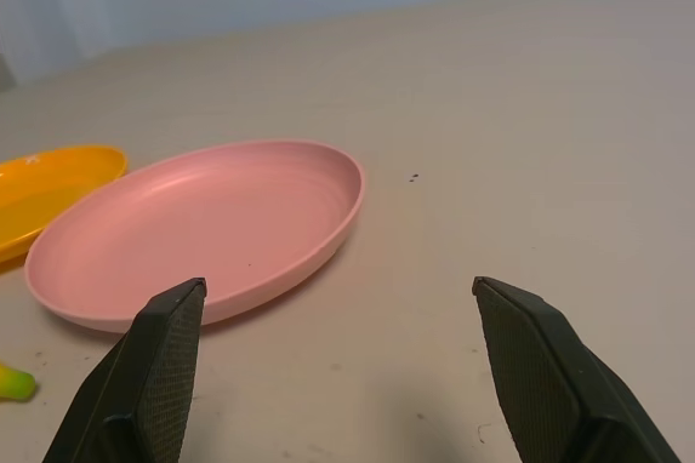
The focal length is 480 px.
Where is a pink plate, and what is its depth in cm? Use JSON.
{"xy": [203, 232], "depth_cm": 29.4}
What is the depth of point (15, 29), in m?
0.969
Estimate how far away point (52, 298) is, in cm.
24.3
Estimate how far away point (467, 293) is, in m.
0.215
